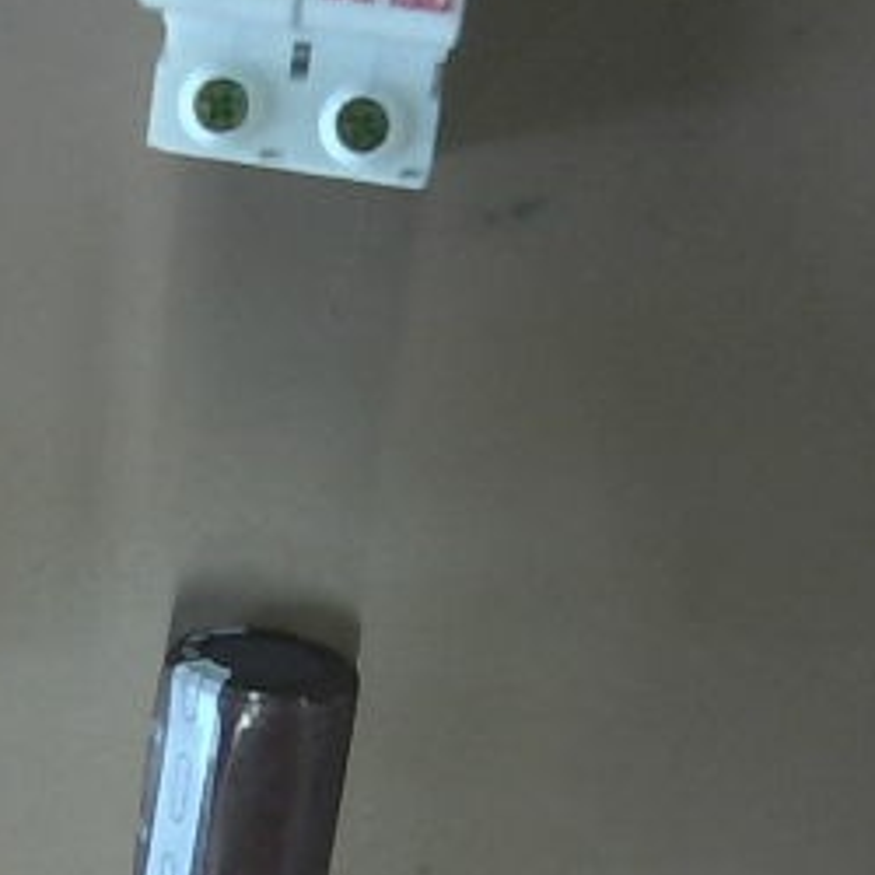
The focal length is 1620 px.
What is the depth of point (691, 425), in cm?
25.1
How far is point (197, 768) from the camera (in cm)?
24.3
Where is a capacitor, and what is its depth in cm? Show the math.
Pixel: (253, 701)
Edges: (143, 802), (333, 833)
Apparent span = sqrt((333 - 143)**2 + (833 - 802)**2) = 193 px
Physical span ~ 3.0 cm
Distance = focal length * physical span / apparent span = 1620 * 3.0 / 193 = 25.2 cm
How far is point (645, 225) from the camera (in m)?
0.245
